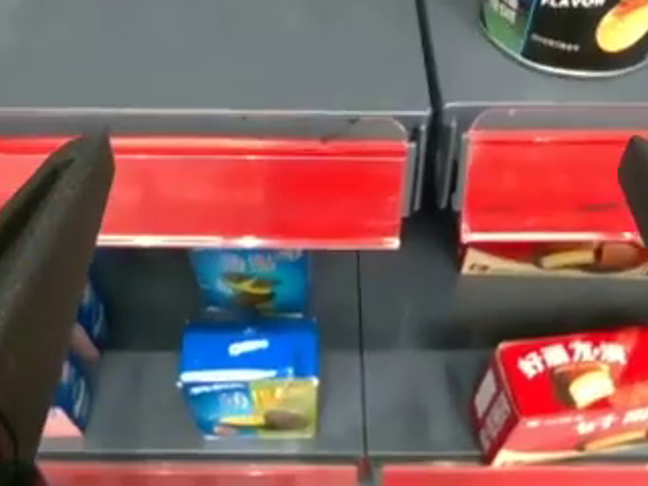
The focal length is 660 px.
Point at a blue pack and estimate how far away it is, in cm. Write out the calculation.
Pixel: (249, 363)
Edges: (178, 378), (317, 378)
Apparent size = 317 − 178 = 139 px
Actual size ≈ 9.7 cm
Distance from the camera = focal length × actual size ÷ apparent size = 660 × 9.7 ÷ 139 = 46.1 cm
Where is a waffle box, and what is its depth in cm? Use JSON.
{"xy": [584, 394], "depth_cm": 46.9}
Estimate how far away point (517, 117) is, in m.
0.221
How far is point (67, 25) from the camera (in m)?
0.252
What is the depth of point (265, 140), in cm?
22.6
